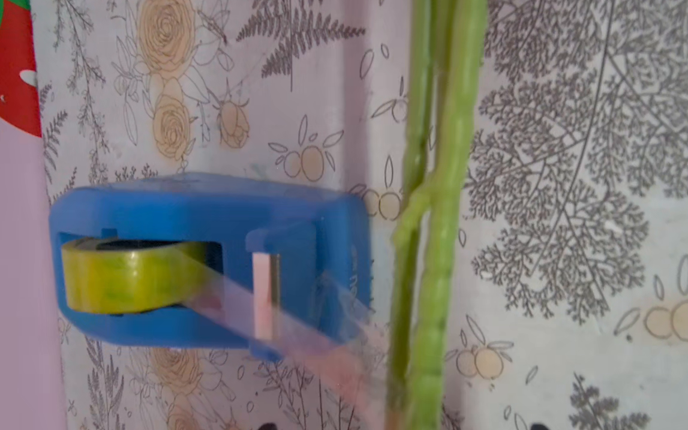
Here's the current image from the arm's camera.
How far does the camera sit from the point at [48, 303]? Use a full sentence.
Along the camera's viewing axis, the point at [48, 303] is 296 mm out.

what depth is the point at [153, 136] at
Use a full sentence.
Looking through the camera, the point at [153, 136] is about 206 mm away.

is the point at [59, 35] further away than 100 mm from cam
yes

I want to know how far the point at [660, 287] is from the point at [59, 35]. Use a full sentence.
The vector from the point at [660, 287] to the point at [59, 35] has a length of 293 mm.

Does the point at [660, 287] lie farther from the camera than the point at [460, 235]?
no

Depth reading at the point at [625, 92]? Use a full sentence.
From the viewpoint of this photo, the point at [625, 92] is 95 mm away.

